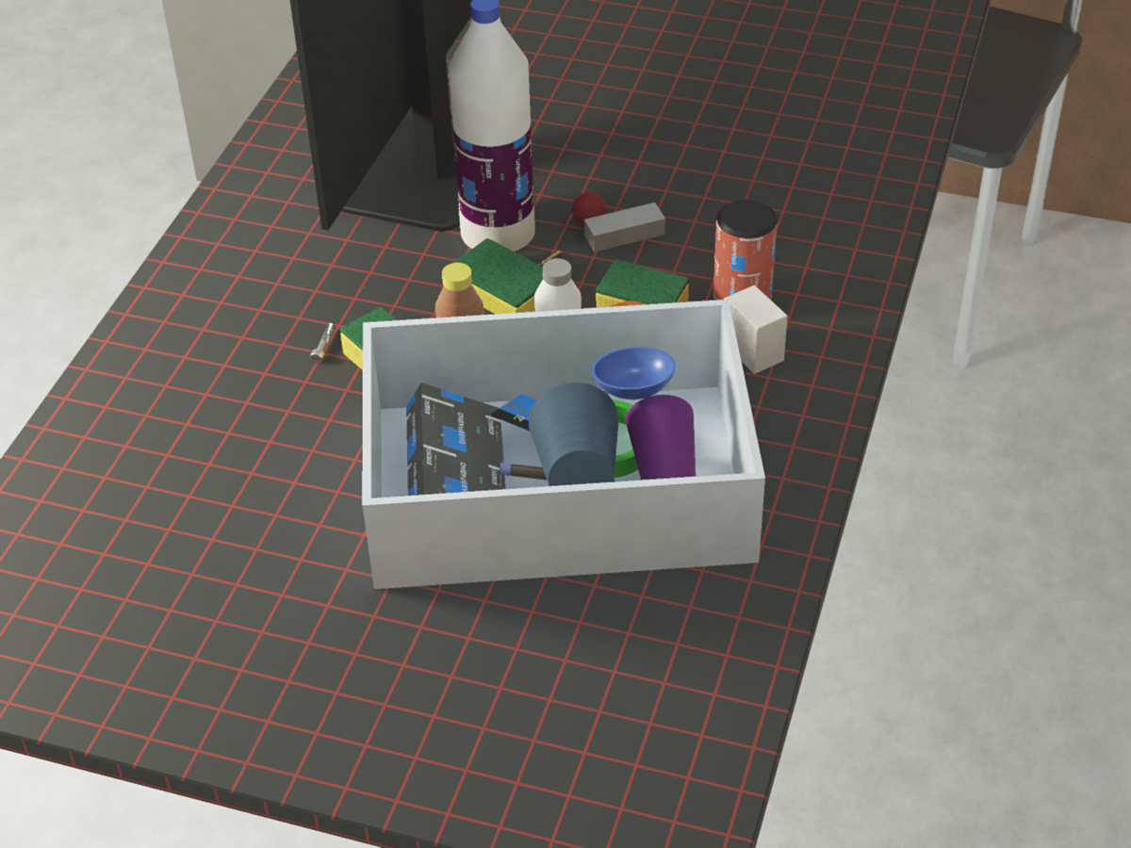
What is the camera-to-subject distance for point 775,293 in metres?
2.190

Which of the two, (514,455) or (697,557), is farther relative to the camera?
(514,455)

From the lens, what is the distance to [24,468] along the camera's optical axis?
201.3 centimetres

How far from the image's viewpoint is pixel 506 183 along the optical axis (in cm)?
218.2

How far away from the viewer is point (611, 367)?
1.978 meters

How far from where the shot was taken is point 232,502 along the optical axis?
1972 mm

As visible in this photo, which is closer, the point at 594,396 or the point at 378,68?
the point at 594,396

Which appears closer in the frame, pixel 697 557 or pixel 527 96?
pixel 697 557

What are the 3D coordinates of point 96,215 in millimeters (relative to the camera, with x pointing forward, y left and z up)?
(3703, 904, 403)

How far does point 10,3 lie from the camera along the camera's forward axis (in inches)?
167.57

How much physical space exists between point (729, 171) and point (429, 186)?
0.369m

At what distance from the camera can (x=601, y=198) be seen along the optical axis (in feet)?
7.449

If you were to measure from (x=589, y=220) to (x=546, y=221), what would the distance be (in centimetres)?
6.4

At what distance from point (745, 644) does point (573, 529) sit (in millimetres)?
197

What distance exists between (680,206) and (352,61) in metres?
0.456

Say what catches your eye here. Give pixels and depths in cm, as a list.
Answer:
- monitor (369, 99): 214.6 cm
- cup (575, 434): 186.0 cm

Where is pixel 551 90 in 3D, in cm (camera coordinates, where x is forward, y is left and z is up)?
(248.7, 1.8, 43.2)

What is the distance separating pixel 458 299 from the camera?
6.555 feet
